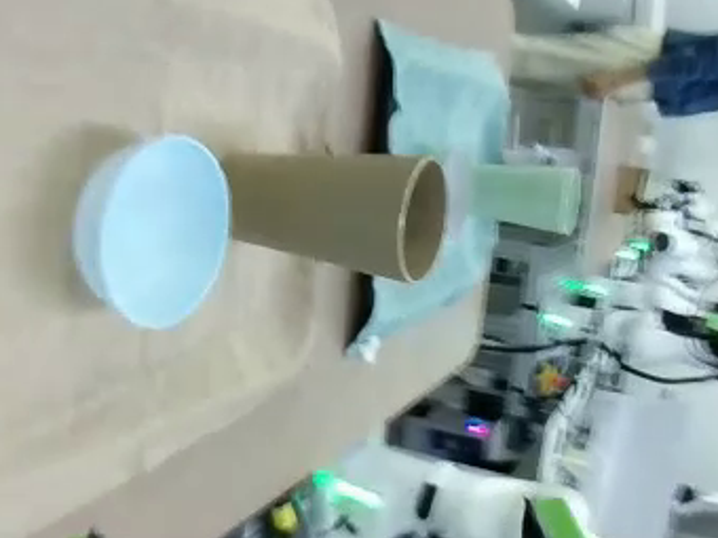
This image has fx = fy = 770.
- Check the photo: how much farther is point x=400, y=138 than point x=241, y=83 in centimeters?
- 26.0 centimetres.
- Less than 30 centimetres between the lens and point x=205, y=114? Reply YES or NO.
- NO.
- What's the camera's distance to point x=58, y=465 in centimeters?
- 46.2 centimetres.
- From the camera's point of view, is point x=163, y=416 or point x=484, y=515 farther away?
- Point x=484, y=515.
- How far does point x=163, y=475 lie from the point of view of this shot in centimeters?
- 56.6 centimetres.
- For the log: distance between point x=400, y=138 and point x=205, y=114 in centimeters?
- 33.1 centimetres.
